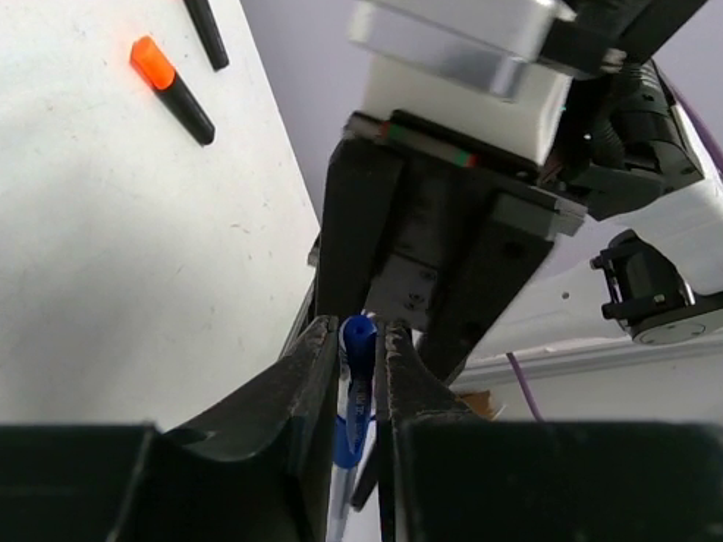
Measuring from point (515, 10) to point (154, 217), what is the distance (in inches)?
14.49

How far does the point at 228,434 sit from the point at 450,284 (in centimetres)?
12.5

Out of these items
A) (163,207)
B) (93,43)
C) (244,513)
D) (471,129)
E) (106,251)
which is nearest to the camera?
(244,513)

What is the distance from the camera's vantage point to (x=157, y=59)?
453mm

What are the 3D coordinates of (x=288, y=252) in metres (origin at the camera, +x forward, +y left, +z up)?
(0.679, 0.086, 0.022)

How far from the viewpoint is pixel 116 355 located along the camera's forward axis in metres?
0.37

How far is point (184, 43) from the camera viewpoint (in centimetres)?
52.9

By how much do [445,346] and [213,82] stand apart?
1.536ft

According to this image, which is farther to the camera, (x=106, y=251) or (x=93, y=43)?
(x=93, y=43)

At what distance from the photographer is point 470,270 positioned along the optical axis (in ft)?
0.58

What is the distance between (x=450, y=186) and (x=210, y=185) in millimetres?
395

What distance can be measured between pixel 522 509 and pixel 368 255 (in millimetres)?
153

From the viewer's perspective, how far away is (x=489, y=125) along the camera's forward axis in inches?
6.52

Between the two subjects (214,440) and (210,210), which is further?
(210,210)

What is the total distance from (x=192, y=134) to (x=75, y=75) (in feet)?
0.45

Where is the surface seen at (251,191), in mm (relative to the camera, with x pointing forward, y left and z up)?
(614, 116, 85)

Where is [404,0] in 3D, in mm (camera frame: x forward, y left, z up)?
(125, -9, 59)

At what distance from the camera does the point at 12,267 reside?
30.6 centimetres

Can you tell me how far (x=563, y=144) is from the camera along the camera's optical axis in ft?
0.84

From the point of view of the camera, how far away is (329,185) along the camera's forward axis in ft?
0.56

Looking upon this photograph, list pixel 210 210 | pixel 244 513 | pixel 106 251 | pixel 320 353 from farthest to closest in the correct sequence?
pixel 210 210
pixel 106 251
pixel 320 353
pixel 244 513

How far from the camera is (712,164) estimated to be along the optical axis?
326 millimetres

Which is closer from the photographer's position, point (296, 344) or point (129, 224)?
point (296, 344)
